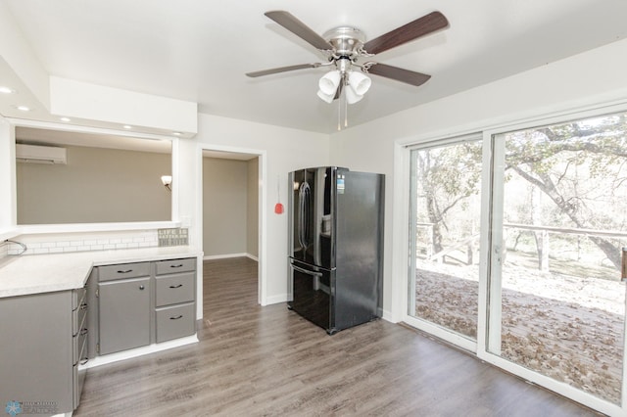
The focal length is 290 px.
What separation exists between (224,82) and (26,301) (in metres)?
2.07

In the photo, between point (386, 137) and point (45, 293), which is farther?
point (386, 137)

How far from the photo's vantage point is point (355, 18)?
5.33ft

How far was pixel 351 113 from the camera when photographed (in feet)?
11.1

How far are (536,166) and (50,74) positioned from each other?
401 centimetres

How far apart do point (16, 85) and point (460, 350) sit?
3989 mm

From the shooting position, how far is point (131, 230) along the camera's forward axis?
10.0 feet

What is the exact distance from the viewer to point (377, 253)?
137 inches

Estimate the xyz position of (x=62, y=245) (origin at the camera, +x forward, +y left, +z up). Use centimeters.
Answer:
(273, 235, -34)

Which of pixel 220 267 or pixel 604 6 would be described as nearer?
pixel 604 6

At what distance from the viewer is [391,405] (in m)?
2.03

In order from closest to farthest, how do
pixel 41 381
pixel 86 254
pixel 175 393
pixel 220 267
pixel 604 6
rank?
1. pixel 604 6
2. pixel 41 381
3. pixel 175 393
4. pixel 86 254
5. pixel 220 267

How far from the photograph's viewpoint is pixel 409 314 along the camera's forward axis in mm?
3385

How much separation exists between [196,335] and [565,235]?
131 inches

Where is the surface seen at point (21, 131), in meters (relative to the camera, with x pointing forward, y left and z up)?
(2.61, 2.62, 0.69)

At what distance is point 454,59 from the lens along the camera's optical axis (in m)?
2.10

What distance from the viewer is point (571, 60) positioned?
2.04m

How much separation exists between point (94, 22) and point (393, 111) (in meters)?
2.70

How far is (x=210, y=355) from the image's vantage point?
2633 millimetres

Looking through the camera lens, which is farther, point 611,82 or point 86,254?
point 86,254

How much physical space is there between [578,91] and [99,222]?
13.8 feet

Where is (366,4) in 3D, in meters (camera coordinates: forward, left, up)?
(1.52, -0.28, 1.06)

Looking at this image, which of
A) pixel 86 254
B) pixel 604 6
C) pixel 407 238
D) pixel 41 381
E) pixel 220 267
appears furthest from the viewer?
pixel 220 267
